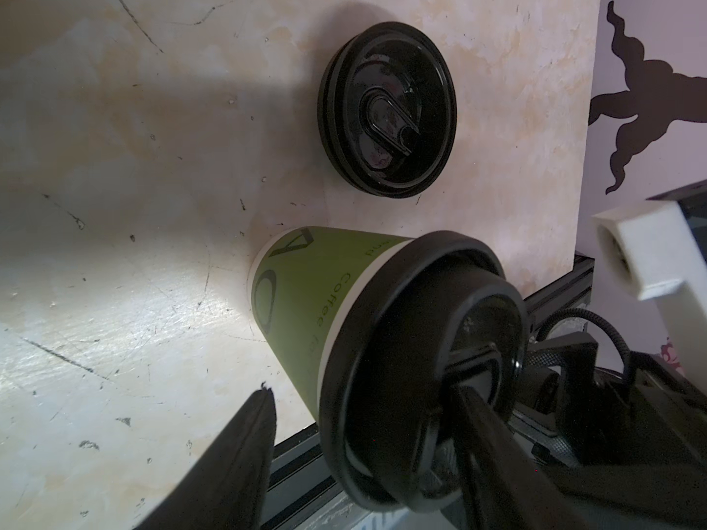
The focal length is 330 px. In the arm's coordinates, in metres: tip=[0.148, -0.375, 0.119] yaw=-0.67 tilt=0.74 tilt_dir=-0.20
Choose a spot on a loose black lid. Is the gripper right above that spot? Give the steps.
Loose black lid: pixel (388, 110)
Spot straight below the gripper: (358, 410)
Gap right in the picture ≈ 0.095 m
Gap up in the picture ≈ 0.098 m
Picture right, in the arm's axes = (cos(yaw), sin(yaw)) = (cos(-0.67), sin(-0.67)) = (0.784, -0.621)
Picture up, in the arm's axes = (-sin(yaw), cos(yaw)) = (0.621, 0.784)
Move = gap right × picture right + gap up × picture up = 0.095 × (0.784, -0.621) + 0.098 × (0.621, 0.784) = (0.135, 0.018) m
Target = tip + move = (0.148, -0.375) + (0.135, 0.018) = (0.283, -0.357) m
Distance to move = √(0.135² + 0.018²) = 0.136 m
Lined up (within 0.02 m)? 0.136 ≥ 0.02, so no
